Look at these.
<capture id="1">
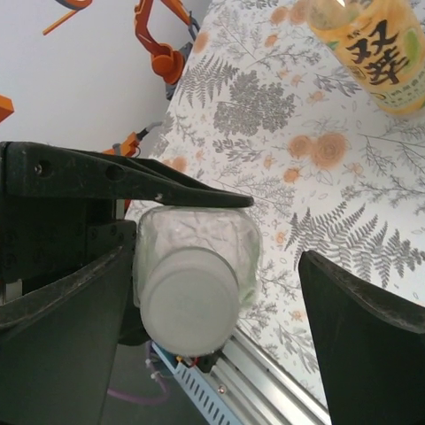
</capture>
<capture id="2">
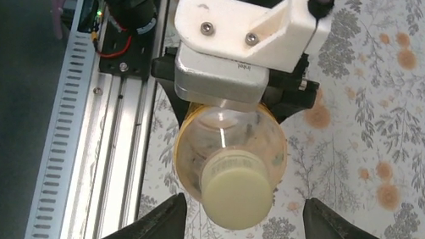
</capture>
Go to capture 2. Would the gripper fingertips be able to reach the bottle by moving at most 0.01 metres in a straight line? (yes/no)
No.
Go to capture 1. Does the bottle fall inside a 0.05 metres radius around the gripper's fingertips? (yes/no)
Yes.
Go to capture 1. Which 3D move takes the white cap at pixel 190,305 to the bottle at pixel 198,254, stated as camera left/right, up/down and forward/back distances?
Right 0.002 metres, up 0.015 metres and forward 0.007 metres.
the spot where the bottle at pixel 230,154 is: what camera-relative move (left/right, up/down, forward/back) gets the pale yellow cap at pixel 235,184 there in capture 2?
Left 0.002 metres, up 0.012 metres and forward 0.008 metres.
